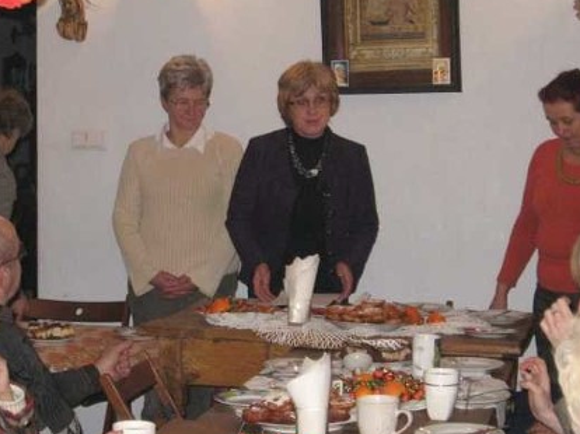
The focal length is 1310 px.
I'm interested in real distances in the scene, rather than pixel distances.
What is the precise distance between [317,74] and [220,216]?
2.90 ft

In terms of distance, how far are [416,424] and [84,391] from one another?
3.25 ft

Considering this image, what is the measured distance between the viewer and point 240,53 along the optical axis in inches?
247

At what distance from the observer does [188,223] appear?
5503 mm

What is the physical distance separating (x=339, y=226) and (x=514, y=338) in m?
1.16

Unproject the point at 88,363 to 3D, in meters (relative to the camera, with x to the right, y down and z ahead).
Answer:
(-0.61, 0.45, 3.98)

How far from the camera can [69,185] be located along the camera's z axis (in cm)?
649

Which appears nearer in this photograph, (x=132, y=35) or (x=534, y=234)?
(x=534, y=234)

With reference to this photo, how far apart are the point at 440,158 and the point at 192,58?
1.35 m

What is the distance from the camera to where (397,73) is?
237 inches

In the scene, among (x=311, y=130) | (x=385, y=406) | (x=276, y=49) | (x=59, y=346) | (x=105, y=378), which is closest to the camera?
(x=385, y=406)

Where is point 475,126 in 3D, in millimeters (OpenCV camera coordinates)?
(847, -412, 6021)

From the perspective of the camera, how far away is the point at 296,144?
17.0ft

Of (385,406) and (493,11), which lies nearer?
(385,406)

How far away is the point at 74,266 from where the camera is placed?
6.52 meters

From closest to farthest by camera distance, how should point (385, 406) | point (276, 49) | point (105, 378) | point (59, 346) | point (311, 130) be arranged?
point (385, 406) < point (105, 378) < point (59, 346) < point (311, 130) < point (276, 49)

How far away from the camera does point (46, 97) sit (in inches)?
256

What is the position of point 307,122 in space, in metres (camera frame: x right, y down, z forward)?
(0.07, -0.36, 5.06)

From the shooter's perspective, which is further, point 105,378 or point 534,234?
point 534,234

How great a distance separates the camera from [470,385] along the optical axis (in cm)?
343

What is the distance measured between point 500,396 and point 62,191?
361 cm

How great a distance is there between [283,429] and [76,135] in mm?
3766

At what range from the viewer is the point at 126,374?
3.69 metres
